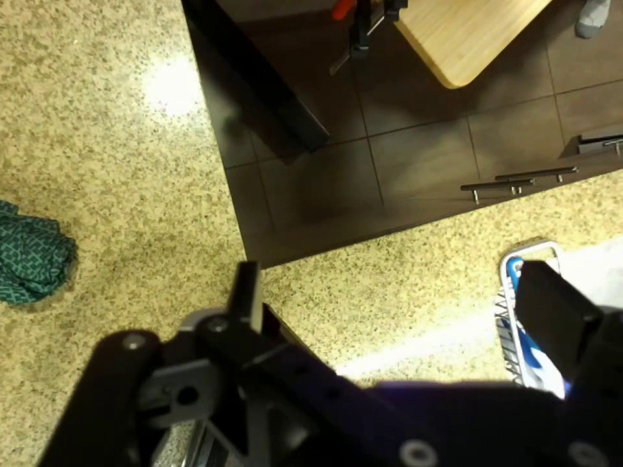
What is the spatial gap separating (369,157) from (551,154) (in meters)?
0.673

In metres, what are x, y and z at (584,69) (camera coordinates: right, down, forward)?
(0.950, -0.574, 1.676)

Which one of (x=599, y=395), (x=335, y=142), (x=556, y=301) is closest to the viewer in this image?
(x=599, y=395)

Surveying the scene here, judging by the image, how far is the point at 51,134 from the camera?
451mm

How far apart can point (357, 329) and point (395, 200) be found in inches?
39.45

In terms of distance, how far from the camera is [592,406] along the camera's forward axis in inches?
3.24

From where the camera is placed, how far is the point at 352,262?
21.15 inches

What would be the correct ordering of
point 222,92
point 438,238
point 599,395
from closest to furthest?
point 599,395
point 438,238
point 222,92

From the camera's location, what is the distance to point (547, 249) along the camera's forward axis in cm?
60.1

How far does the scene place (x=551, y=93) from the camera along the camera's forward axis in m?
1.644

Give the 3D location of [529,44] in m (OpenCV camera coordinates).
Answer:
(0.734, -0.637, 1.616)

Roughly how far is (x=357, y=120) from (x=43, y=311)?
1158 millimetres

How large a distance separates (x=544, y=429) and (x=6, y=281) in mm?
423

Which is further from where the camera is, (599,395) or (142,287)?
(142,287)

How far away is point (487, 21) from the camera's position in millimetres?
575

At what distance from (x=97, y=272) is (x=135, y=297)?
4.4 cm

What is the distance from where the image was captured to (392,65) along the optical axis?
1486 mm

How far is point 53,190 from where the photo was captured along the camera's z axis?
453 mm

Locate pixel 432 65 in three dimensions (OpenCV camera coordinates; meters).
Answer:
(0.144, -0.200, 0.569)

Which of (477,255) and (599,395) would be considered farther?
(477,255)

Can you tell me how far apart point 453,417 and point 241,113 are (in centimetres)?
133.5

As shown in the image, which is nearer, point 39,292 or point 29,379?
point 39,292

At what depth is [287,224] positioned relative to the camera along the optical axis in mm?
1395
